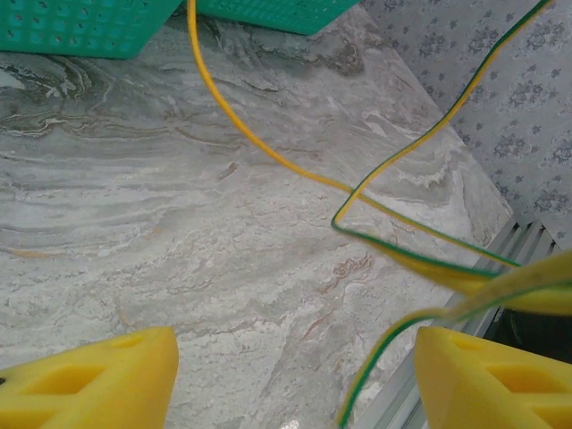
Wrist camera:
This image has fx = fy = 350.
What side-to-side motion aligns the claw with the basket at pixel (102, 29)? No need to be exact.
left: 12 centimetres
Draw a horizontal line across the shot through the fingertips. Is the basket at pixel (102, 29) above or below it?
above
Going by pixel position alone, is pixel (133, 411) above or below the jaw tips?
below
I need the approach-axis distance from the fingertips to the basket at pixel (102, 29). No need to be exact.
about 18 centimetres
